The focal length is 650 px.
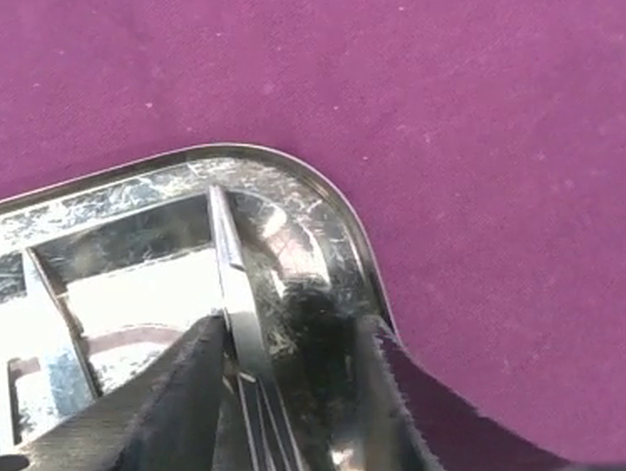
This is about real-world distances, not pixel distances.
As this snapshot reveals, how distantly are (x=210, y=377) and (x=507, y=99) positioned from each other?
0.304 feet

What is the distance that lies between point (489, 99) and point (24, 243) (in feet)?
0.369

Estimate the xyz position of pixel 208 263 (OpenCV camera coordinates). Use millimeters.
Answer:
(-24, 6, 148)

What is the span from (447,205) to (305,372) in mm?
51

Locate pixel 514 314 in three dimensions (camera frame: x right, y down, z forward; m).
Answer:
(0.047, 0.018, 0.153)

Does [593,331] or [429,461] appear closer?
[429,461]

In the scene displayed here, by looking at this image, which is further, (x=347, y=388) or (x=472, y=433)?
(x=347, y=388)

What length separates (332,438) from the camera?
147mm

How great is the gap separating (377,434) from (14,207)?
98mm

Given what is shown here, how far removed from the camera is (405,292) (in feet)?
0.498

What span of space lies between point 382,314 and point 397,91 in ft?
0.170

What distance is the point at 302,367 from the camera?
0.482 ft

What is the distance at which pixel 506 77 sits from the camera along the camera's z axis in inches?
6.02

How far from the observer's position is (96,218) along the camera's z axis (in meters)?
0.149

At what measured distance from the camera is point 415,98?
0.500 feet

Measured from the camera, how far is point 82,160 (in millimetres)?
150

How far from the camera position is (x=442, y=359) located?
152mm

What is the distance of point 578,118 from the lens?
0.153 meters

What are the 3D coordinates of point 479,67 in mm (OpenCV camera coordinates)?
(40, -40, 153)

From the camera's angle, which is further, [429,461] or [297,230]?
[297,230]

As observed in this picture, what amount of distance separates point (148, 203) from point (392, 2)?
0.074 meters
